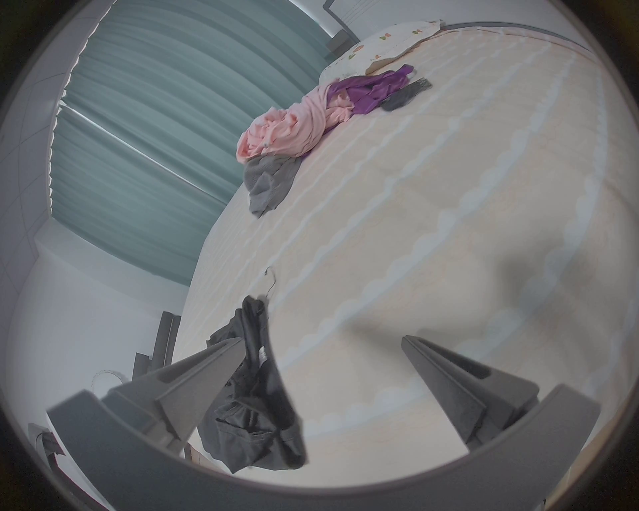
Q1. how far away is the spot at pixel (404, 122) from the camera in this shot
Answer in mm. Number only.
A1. 191

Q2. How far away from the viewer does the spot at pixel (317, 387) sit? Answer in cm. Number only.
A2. 13.0

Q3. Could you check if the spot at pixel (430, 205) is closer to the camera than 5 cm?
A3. no

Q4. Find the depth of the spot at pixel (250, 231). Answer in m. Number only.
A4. 0.430

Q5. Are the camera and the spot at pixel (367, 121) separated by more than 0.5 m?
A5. no

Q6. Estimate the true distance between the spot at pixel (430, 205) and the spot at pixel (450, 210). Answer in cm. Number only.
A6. 1.9

